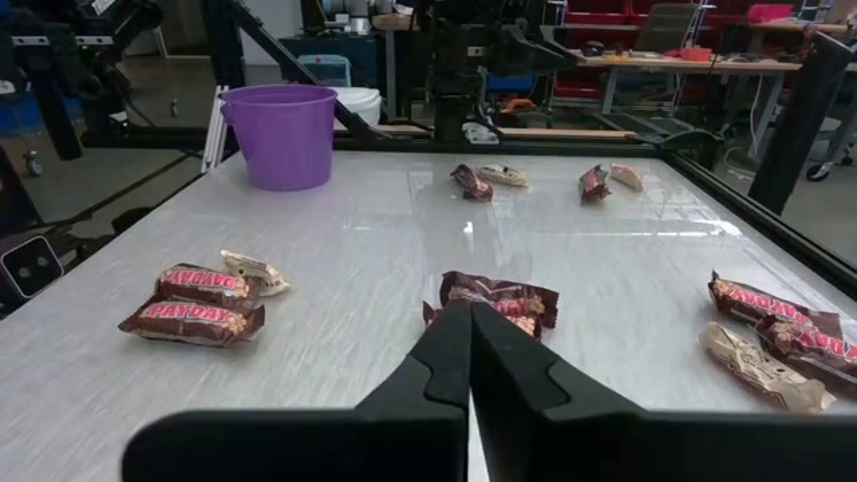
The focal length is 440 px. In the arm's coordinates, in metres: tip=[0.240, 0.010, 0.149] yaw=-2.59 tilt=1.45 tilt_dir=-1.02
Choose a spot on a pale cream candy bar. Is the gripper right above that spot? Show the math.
Pale cream candy bar: at (798, 392)
Spot straight below the gripper: below the picture
Error right in the picture ≈ 0.220 m
Error up in the picture ≈ 0.109 m
Picture right, in the arm's axes = (cos(yaw), sin(yaw)) = (cos(-2.59), sin(-2.59)) = (-0.852, -0.524)
Picture up, in the arm's axes = (-sin(yaw), cos(yaw)) = (0.524, -0.852)
Move = error right · picture right + error up · picture up = 0.220 · (-0.852, -0.524) + 0.109 · (0.524, -0.852) = (-0.130, -0.208) m
Target = tip + move = (0.240, 0.010) + (-0.130, -0.208) = (0.110, -0.198) m
Distance to move = √((-0.130)² + (-0.208)²) = 0.245 m
Lined up (within 0.02 m)? 0.245 ≥ 0.02, so no
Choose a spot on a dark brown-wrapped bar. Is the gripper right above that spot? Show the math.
Dark brown-wrapped bar: at (189, 281)
Spot straight below the gripper: below the picture
Error right in the picture ≈ -0.204 m
Error up in the picture ≈ 0.204 m
Picture right, in the arm's axes = (cos(yaw), sin(yaw)) = (cos(-2.59), sin(-2.59)) = (-0.852, -0.524)
Picture up, in the arm's axes = (-sin(yaw), cos(yaw)) = (0.524, -0.852)
Move = error right · picture right + error up · picture up = -0.204 · (-0.852, -0.524) + 0.204 · (0.524, -0.852) = (0.281, -0.067) m
Target = tip + move = (0.240, 0.010) + (0.281, -0.067) = (0.521, -0.057) m
Distance to move = √(0.281² + (-0.067)²) = 0.289 m
Lined up (within 0.02 m)? 0.289 ≥ 0.02, so no
